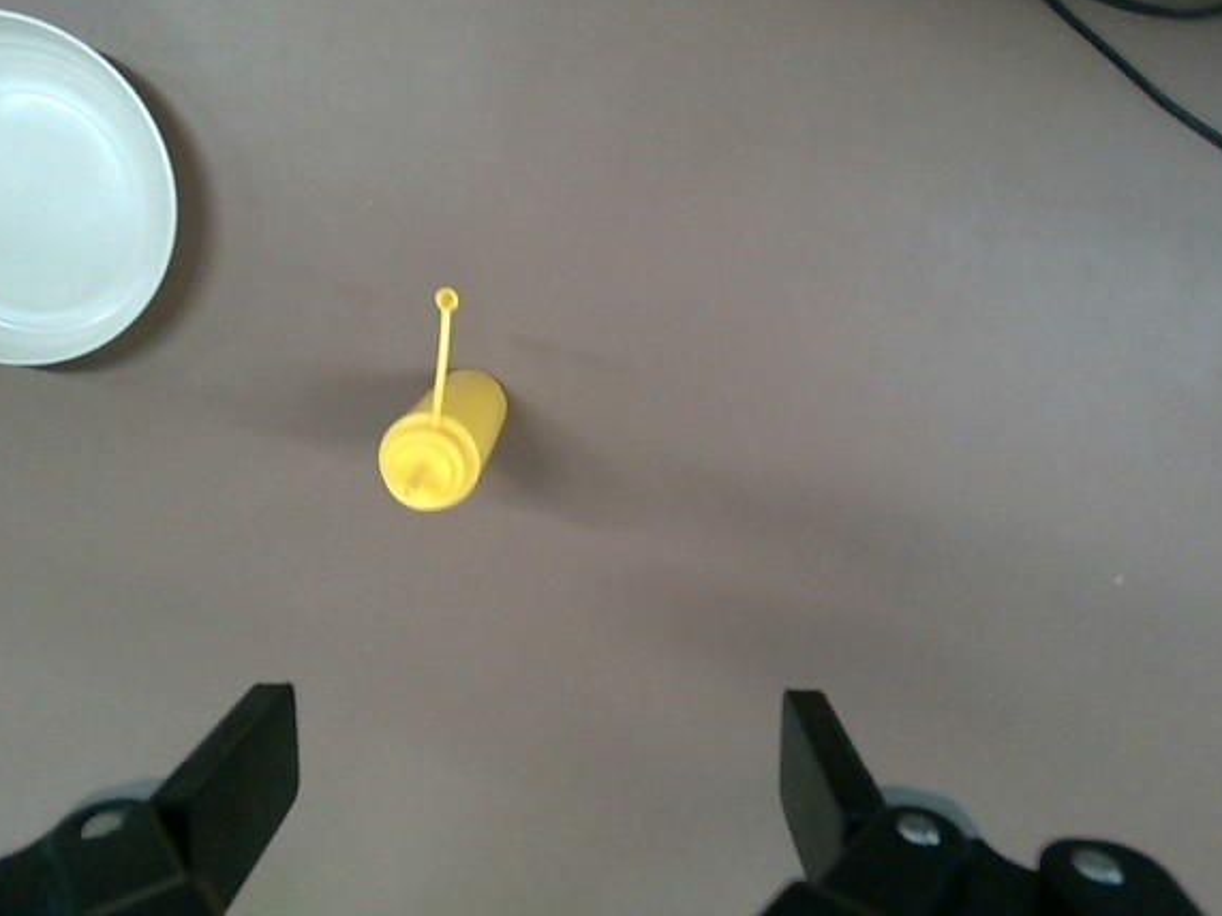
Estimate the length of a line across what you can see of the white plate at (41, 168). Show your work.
True size ≈ 19.4 cm
Edges: (42, 24), (42, 362)
Size in the image = 362 − 24 = 338 px
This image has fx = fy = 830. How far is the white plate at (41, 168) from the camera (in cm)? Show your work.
Depth = focal length × true size / size in the image = 830 × 19.4 / 338 = 47.6 cm
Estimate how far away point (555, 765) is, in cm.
58.1
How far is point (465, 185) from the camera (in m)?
0.503
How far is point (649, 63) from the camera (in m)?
0.490
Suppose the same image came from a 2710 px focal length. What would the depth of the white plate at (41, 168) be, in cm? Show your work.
Depth = focal length × true size / size in the image = 2710 × 19.4 / 338 = 155.5 cm
